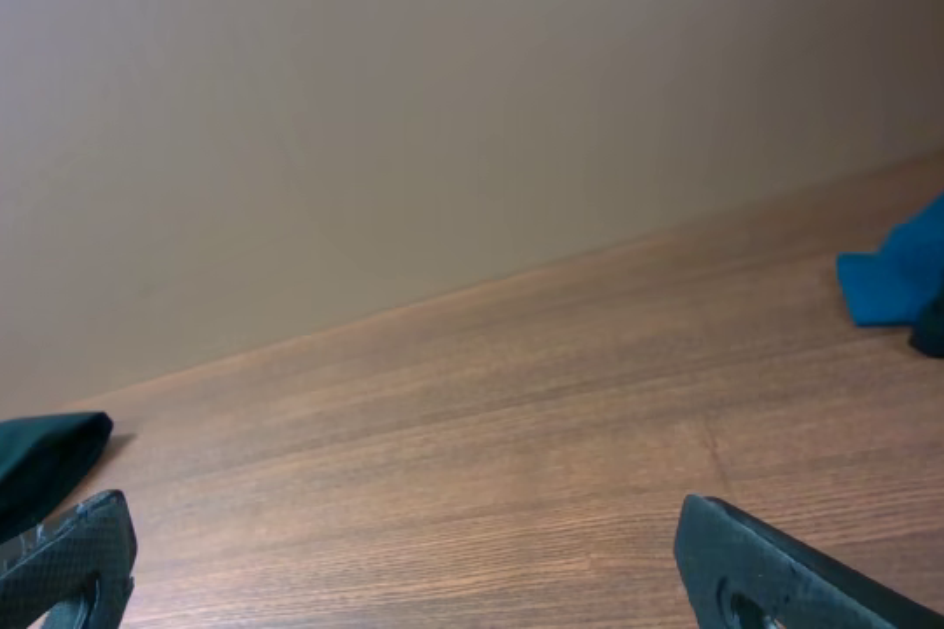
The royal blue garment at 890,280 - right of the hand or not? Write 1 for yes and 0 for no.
1
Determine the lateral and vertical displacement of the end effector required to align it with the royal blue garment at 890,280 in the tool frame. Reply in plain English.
It's 0.313 metres right and 0.064 metres down in the gripper's frame.
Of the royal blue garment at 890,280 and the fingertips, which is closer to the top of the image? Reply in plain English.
The royal blue garment at 890,280 is nearer the top of the image than the fingertips.
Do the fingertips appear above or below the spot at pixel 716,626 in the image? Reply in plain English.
The fingertips appear above the spot at pixel 716,626 in the image.
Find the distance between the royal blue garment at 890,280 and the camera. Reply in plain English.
The depth is 0.374 metres.
